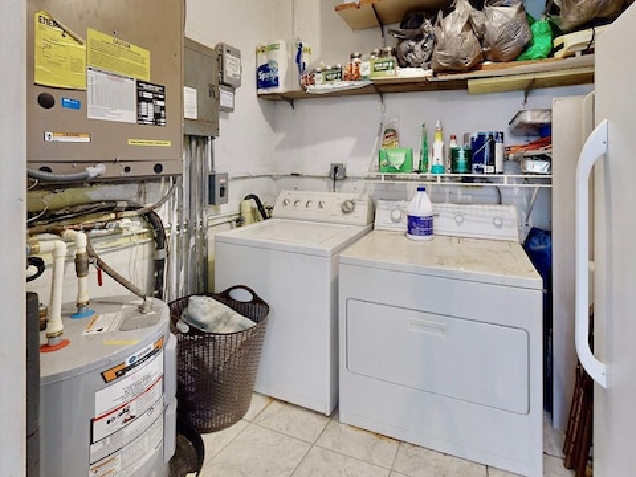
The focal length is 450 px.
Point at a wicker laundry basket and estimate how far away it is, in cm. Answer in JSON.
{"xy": [217, 365], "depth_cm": 181.6}
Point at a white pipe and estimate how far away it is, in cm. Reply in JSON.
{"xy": [54, 286], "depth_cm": 133.0}
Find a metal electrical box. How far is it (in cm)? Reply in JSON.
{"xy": [200, 89], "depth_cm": 209.9}
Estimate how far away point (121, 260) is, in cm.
190.1
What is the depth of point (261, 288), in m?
2.065
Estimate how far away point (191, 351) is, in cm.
178.1
